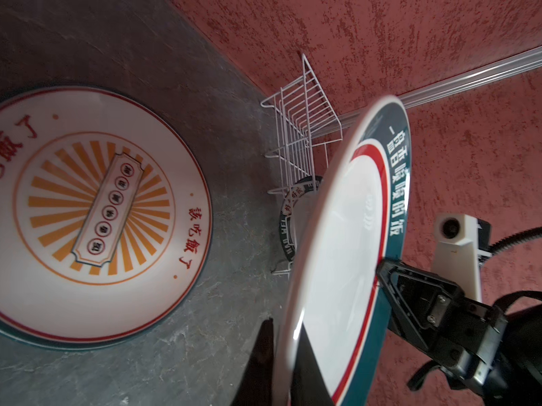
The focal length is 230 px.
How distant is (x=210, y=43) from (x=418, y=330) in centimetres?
46.3

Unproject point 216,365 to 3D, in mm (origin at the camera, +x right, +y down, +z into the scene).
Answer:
(-68, 193, 295)

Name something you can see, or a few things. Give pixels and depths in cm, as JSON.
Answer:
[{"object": "sunburst plate", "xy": [81, 211], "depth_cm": 19.3}]

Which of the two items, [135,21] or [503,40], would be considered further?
[503,40]

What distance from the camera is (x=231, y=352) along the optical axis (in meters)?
0.32

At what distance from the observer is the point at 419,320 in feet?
0.69

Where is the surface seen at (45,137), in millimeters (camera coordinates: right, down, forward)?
(-164, -45, 175)

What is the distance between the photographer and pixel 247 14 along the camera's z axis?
0.37m

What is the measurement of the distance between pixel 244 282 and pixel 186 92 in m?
0.28

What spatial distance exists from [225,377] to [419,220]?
61.9 centimetres

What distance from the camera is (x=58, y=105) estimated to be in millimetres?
180

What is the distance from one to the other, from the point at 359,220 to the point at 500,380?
0.23 meters

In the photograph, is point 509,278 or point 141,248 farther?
point 509,278

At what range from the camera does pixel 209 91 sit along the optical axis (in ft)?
1.19

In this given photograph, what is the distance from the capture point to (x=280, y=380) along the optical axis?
0.220 feet

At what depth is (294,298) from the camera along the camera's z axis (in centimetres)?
7.1

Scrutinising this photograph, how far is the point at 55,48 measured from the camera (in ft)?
0.65

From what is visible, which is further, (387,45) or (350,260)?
(387,45)
